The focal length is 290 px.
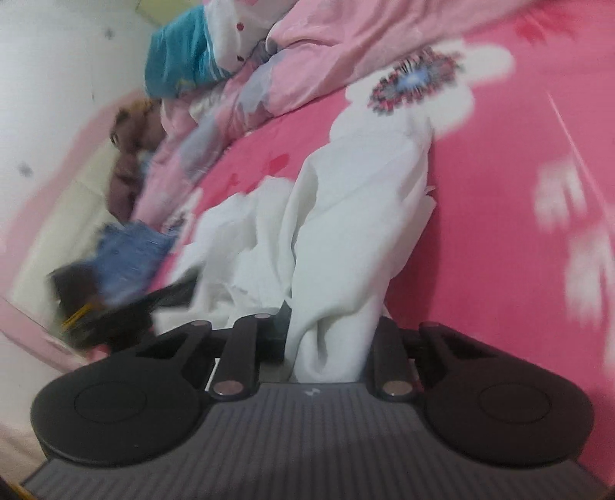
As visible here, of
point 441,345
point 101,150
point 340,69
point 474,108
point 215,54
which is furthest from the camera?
point 101,150

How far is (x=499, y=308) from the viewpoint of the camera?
0.388 feet

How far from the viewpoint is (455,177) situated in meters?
0.179

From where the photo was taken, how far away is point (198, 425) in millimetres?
46

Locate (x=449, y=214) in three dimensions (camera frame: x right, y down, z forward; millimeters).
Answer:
(87, -19, 169)

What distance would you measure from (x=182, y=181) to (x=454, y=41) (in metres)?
0.695

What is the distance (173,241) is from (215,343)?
57.6cm

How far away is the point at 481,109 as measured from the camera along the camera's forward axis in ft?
0.621

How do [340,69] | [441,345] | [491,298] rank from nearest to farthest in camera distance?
1. [441,345]
2. [491,298]
3. [340,69]

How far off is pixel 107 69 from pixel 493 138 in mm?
2041

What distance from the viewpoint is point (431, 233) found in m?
0.173

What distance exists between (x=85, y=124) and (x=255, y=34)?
1.250 m

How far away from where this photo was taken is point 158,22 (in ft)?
4.773

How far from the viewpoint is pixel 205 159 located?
69.1cm

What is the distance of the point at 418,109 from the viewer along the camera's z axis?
24.9 cm

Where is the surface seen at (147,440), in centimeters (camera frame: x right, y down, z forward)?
(-3.2, 3.8, 3.8)

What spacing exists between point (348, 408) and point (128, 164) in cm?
131.2

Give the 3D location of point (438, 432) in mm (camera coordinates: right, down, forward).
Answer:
(25, 37, 44)

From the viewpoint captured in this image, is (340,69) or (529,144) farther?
(340,69)

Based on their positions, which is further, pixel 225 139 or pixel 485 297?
pixel 225 139

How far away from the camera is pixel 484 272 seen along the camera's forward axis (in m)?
0.134

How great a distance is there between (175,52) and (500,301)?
0.872m

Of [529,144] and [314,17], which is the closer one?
[529,144]
